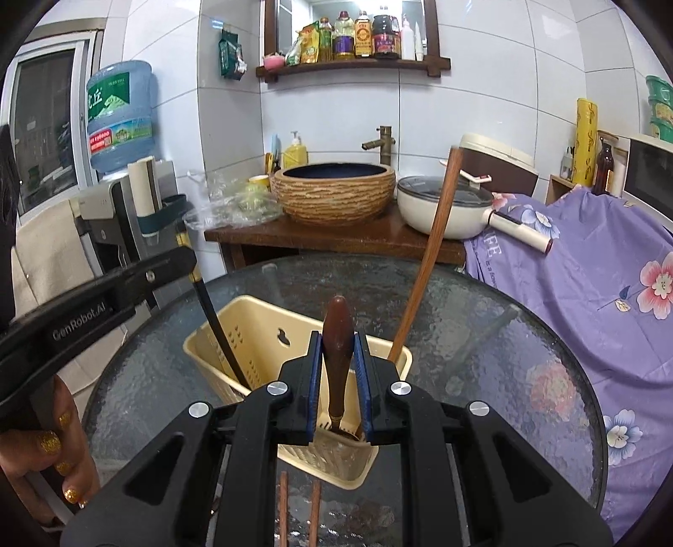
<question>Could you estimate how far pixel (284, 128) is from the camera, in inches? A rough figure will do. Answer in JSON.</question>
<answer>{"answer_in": 39}</answer>
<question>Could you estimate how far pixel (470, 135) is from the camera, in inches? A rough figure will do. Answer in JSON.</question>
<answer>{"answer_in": 27}</answer>
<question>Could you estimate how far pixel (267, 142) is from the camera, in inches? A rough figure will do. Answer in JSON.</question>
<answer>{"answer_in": 41}</answer>
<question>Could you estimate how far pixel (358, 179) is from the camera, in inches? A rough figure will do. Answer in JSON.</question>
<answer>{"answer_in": 25}</answer>
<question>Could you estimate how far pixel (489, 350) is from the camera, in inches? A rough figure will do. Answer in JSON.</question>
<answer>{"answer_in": 13}</answer>
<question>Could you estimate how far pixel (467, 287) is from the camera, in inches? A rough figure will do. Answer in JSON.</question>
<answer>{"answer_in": 19}</answer>
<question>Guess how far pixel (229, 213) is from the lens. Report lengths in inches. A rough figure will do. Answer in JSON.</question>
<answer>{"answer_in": 31}</answer>
